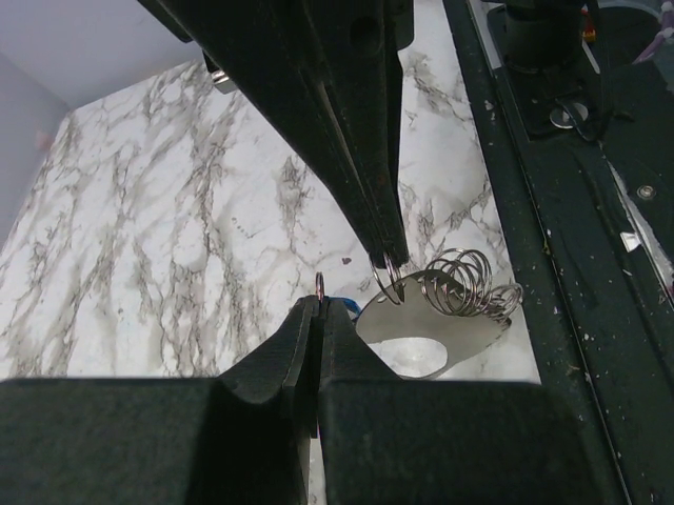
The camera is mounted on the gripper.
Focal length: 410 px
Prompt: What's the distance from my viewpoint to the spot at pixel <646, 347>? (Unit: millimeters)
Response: 271 millimeters, roughly.

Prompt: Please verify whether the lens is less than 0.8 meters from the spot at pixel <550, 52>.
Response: Yep.

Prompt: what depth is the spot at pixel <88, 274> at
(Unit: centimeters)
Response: 52.4 centimeters.

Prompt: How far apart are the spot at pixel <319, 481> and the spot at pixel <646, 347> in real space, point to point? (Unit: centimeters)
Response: They're about 29.0 centimeters apart.

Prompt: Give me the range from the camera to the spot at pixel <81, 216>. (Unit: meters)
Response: It's 0.595 meters away.

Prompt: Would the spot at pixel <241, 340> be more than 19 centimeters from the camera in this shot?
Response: Yep.

